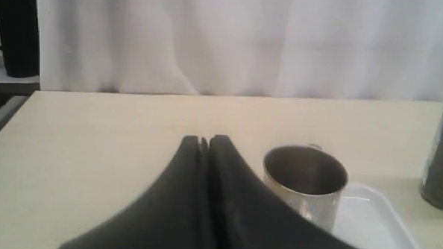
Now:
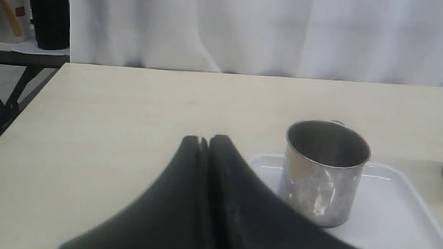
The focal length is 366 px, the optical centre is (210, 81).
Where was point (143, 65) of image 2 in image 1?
[118, 90]
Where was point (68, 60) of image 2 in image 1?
[38, 88]
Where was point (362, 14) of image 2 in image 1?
[334, 33]
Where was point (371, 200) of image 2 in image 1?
[351, 223]
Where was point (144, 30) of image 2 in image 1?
[118, 56]
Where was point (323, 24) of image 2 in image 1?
[297, 44]
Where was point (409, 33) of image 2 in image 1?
[381, 50]
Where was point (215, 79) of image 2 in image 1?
[193, 102]
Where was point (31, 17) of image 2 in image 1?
[0, 44]
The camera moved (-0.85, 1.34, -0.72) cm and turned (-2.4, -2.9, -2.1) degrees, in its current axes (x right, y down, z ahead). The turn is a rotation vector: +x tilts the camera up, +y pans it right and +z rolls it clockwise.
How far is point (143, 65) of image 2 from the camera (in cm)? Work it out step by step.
In image 1: (118, 90)
Lens distortion: small
Corrected for the turn = (118, 90) rotated by (2.4, 2.9, 2.1) degrees = (137, 72)
Disparity in y = 72 - 65 = 7 px, too small to triangulate
Estimated depth ≈ 69.4 cm
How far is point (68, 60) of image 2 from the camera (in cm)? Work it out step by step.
In image 1: (38, 88)
Lens distortion: small
Corrected for the turn = (38, 88) rotated by (2.4, 2.9, 2.1) degrees = (60, 67)
Disparity in x = 60 - 68 = -8 px, too small to triangulate
Estimated depth ≈ 74.9 cm
